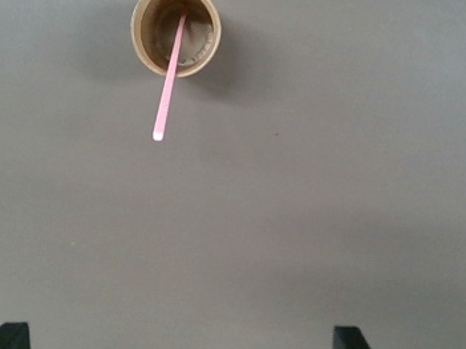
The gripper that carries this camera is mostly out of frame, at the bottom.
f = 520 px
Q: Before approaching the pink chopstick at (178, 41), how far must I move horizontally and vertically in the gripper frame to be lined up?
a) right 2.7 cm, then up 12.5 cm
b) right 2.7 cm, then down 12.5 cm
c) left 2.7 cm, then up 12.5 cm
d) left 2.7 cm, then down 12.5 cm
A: c) left 2.7 cm, then up 12.5 cm
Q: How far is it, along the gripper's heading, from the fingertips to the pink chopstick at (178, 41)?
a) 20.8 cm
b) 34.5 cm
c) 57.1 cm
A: b) 34.5 cm
